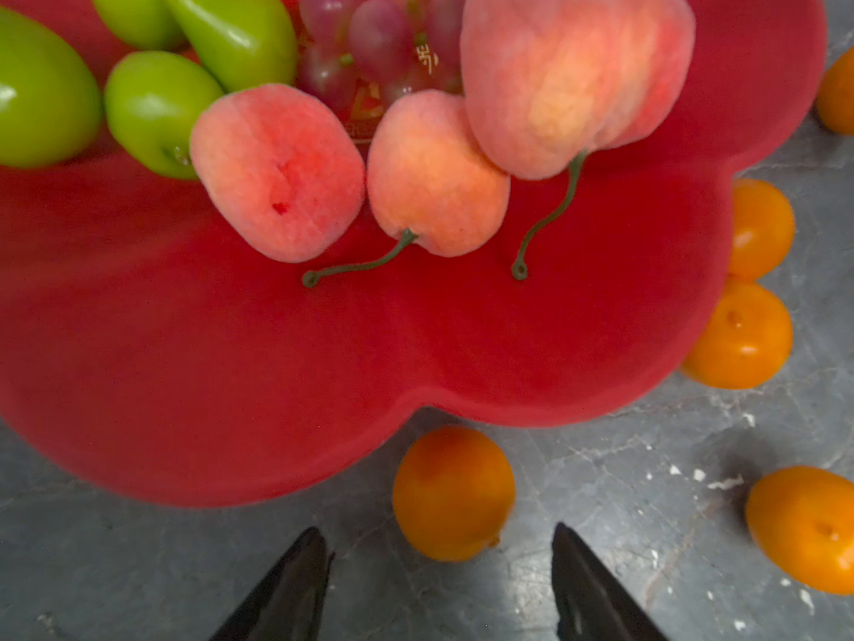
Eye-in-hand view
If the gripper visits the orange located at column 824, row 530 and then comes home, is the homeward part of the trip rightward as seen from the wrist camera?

No.

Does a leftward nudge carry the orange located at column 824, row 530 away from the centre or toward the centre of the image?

Toward the centre.

